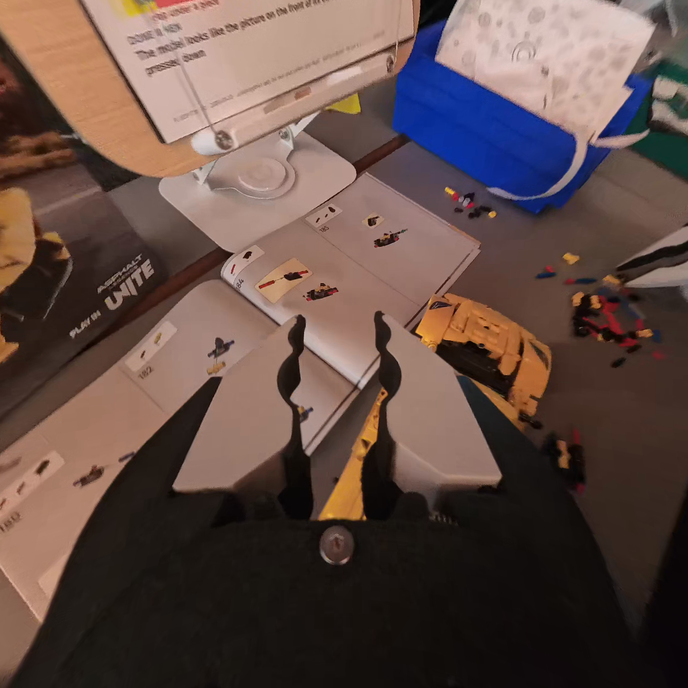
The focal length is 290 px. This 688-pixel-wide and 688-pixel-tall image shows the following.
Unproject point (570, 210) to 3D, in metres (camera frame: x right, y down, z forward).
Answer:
(0.331, -0.195, 0.422)

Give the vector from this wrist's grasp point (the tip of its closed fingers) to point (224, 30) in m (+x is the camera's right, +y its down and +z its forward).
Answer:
(-0.081, -0.197, 0.042)

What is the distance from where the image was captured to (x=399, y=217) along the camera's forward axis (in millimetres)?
383

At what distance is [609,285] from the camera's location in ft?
1.197

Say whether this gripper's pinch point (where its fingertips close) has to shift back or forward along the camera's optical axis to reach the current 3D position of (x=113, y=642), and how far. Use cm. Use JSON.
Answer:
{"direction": "back", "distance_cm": 11.3}

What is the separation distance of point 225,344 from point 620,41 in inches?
23.95

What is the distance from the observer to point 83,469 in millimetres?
231

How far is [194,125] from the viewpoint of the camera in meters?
0.206

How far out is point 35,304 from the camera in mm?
220

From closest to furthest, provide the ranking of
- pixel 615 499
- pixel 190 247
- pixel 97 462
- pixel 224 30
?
1. pixel 224 30
2. pixel 97 462
3. pixel 615 499
4. pixel 190 247

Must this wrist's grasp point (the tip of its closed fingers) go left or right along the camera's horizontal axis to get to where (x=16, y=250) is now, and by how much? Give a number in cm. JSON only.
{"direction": "left", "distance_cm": 22.1}

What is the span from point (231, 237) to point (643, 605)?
0.513m

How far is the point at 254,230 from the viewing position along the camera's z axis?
348 millimetres

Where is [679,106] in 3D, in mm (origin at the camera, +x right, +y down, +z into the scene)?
(667, -471, 574)

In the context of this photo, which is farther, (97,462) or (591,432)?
(591,432)

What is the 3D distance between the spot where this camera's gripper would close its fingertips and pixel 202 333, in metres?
0.180

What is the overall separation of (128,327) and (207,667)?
321 millimetres

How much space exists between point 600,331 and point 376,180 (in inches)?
13.33

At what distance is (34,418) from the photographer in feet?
0.805

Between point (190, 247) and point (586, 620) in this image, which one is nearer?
point (586, 620)

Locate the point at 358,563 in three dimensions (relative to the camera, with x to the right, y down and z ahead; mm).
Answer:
(2, 36, 48)

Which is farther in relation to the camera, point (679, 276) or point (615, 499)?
point (679, 276)

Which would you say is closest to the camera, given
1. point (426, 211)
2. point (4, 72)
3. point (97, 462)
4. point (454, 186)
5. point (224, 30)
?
point (4, 72)

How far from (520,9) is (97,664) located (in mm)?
644

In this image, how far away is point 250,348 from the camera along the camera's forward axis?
269 mm

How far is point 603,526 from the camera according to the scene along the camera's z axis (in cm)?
25.3

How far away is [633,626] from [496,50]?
63.6 centimetres
